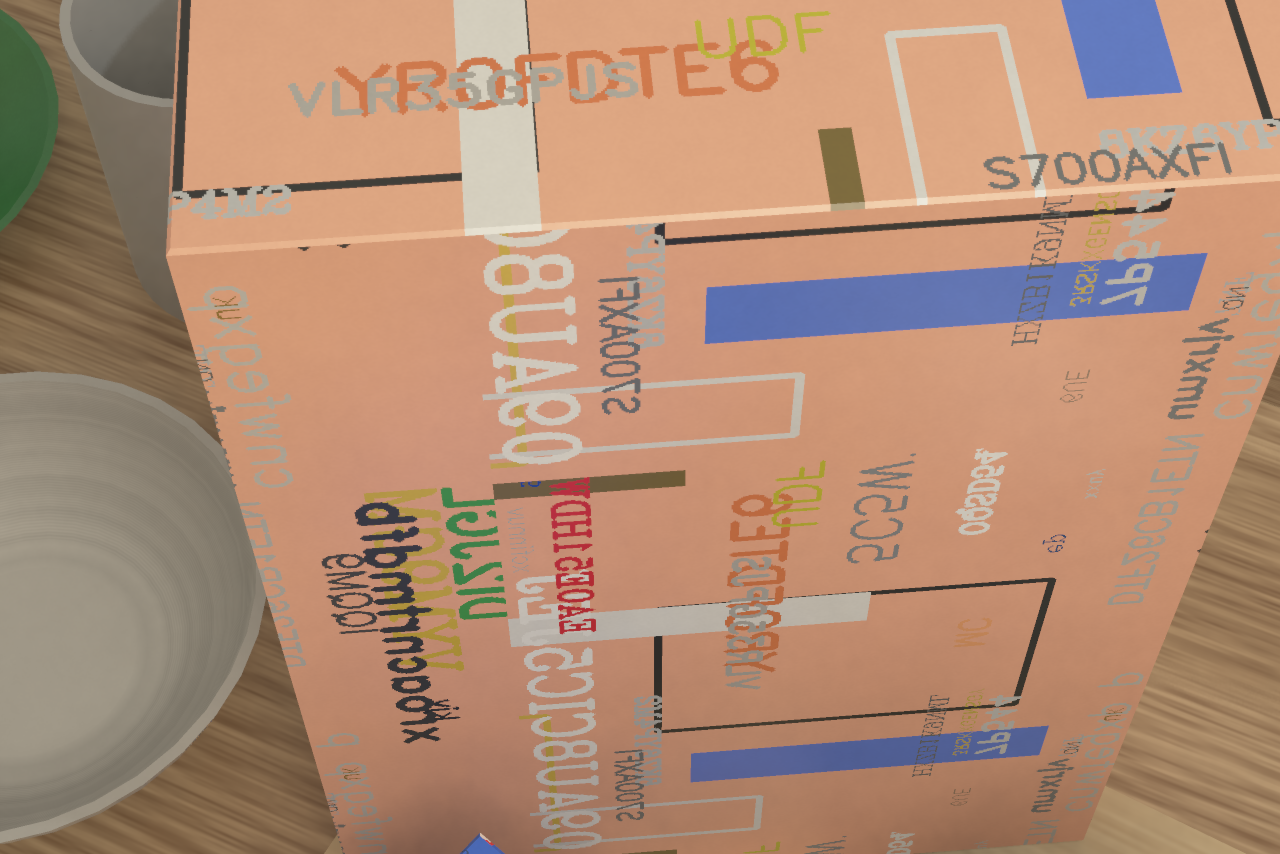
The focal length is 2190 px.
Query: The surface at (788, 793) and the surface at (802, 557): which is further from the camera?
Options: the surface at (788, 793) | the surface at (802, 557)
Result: the surface at (788, 793)
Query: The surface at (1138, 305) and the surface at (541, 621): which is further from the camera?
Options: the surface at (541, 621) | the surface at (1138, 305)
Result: the surface at (541, 621)
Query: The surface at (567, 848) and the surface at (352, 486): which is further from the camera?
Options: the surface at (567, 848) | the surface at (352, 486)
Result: the surface at (567, 848)
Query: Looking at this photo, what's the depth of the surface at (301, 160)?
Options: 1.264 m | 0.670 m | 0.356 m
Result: 0.356 m
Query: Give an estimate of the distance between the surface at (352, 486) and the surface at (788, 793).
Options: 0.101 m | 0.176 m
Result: 0.176 m
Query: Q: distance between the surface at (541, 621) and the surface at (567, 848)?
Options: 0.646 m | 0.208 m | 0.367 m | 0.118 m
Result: 0.118 m
